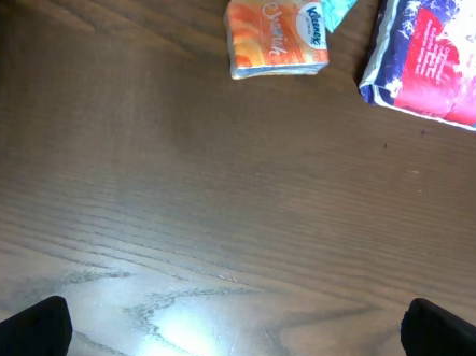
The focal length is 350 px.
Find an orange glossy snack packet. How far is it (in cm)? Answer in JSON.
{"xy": [276, 28], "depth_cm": 25.6}
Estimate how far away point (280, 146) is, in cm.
29.5
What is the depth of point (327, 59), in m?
0.264
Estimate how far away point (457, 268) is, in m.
0.329
